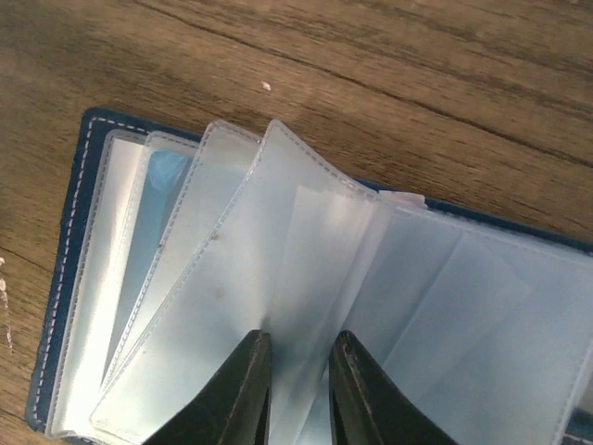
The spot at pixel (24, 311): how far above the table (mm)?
0
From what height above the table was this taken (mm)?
100
